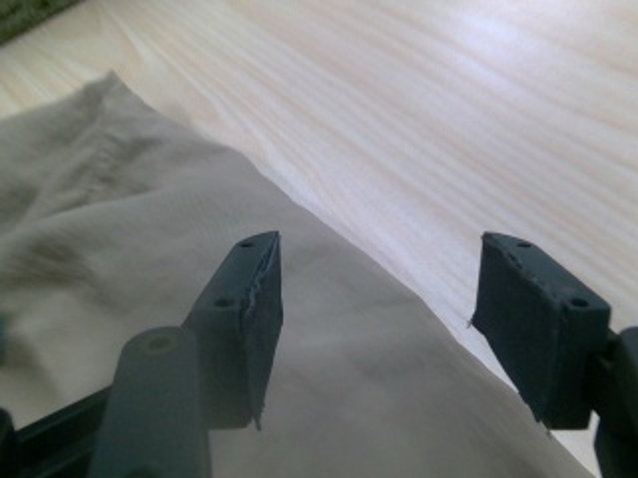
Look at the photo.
### Is point (266,323) at less than 50 mm from the camera?
No

### Camera-to-point (493,271) range in mm?
92 mm

### Give me the direct distance from point (385,196) to point (250,78). [mm]
104 mm

### What is the depth value of point (321,166) in mm?
190 mm

### depth of point (385,196)
[mm]
177 mm

### Please report the distance between the lens and point (226,176). [mm]
188 mm

### Camera-to-point (250,78) range in mm?
227 mm

### Distance from point (493,271) to point (321,166) in mm?
112 mm

